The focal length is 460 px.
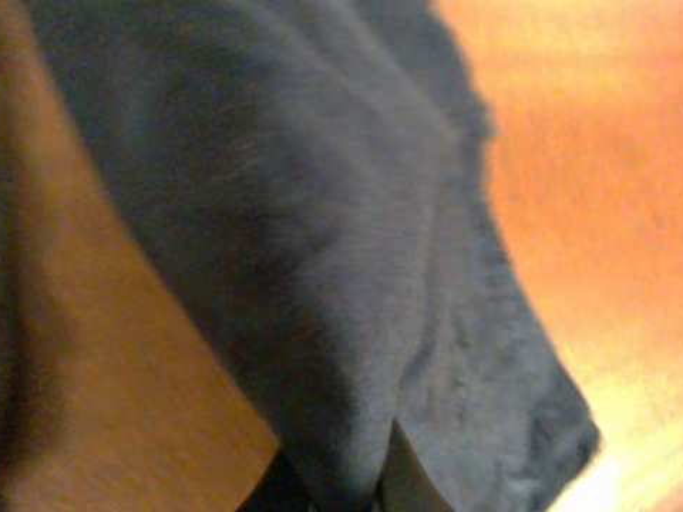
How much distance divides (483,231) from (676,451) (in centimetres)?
20.2

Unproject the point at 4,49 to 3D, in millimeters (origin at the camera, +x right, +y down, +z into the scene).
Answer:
(-138, -85, 189)

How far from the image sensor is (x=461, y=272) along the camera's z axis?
266mm

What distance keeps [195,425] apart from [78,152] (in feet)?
0.406

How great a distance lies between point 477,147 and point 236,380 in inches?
7.92

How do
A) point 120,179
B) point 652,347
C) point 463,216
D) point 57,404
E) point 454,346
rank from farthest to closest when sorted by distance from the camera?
point 652,347
point 463,216
point 454,346
point 120,179
point 57,404

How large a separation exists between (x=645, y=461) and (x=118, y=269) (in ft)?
1.068

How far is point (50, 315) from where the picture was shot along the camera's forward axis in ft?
0.586

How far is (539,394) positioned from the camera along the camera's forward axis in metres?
0.264

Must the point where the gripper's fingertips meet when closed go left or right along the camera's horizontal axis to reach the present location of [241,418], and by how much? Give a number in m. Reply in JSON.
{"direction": "left", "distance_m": 0.043}

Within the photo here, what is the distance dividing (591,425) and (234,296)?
0.228m

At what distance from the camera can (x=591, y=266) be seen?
1.009 feet

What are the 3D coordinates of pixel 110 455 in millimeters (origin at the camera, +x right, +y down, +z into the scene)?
(-88, 76, 176)

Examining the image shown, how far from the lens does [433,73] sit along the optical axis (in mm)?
289

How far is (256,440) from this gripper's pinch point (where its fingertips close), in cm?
11.7

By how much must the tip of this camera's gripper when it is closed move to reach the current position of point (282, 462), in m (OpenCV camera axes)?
(-0.009, -0.004, -0.029)

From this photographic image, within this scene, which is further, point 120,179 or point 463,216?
point 463,216

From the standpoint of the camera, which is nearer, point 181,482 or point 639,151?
point 181,482

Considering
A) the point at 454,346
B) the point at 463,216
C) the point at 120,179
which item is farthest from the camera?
the point at 463,216

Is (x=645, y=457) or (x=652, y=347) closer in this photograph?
(x=645, y=457)

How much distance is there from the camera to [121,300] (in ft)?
0.622

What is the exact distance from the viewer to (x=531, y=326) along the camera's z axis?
271 mm

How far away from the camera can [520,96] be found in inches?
12.46

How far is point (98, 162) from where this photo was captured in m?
0.196

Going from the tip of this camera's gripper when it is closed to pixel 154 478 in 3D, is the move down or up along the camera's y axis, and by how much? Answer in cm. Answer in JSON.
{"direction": "down", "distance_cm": 5.3}

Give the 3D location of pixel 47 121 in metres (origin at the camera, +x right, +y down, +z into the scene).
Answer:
(-0.122, -0.056, 0.192)

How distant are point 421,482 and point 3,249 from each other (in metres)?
0.184
